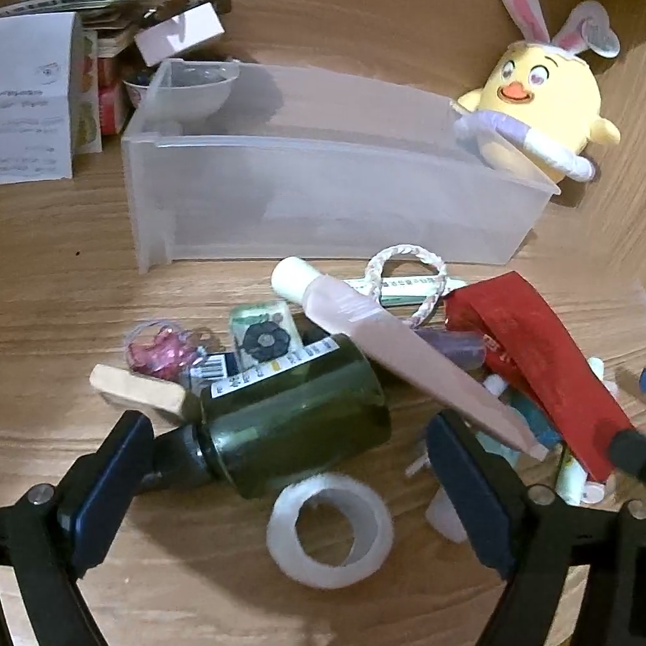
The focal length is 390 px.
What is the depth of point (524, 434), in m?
0.117
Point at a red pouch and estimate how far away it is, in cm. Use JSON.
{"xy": [531, 349], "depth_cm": 16.1}
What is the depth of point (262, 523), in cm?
12.4
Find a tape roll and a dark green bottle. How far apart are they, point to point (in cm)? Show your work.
Tape roll: pixel (354, 498), depth ≈ 11.4 cm
Dark green bottle: pixel (275, 425), depth ≈ 10.4 cm
Gap across the image ≈ 3.8 cm
Depth gap = 11.4 - 10.4 = 1.0 cm
Total distance = √(gap across the image² + depth gap²) = √(3.8² + 1.0²) = 3.9 cm
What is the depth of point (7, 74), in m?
0.175
